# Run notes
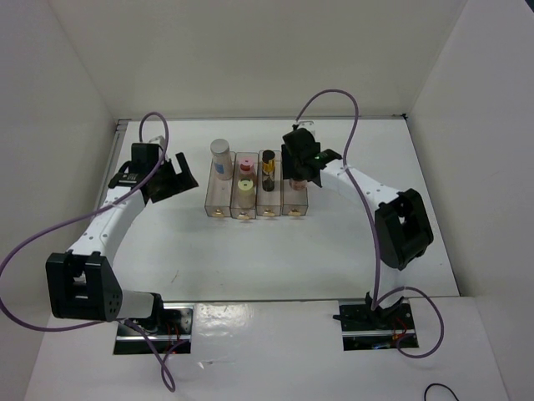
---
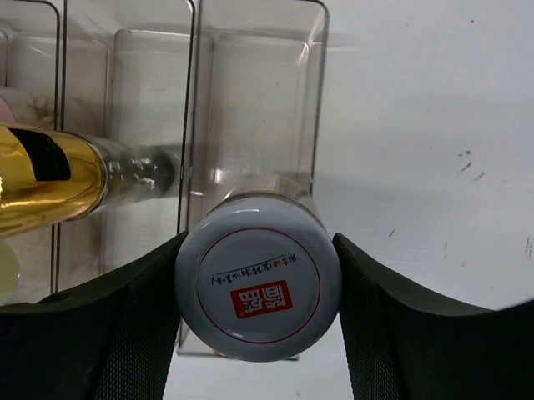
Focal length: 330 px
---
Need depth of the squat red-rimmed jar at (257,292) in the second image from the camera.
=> 113 mm.
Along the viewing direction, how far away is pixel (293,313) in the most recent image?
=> 113 mm.
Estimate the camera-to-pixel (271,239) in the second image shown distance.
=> 109 mm.
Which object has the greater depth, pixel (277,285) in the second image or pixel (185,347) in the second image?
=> Pixel (185,347) in the second image.
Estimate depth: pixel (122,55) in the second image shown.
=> 253 mm.
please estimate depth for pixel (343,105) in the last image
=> 261 mm.
